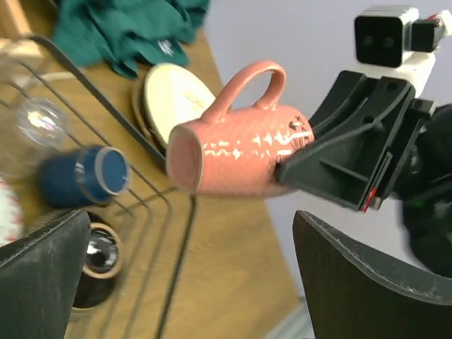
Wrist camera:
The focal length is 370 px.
* **the dish rack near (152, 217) offset from gripper (L/R) (cm; positive means right):** -7.1
* **the mug near (225, 152) offset from gripper (L/R) (cm; count right as positive):** 1.8
* **the mug near (225, 152) distance along gripper axis (cm):** 6.8
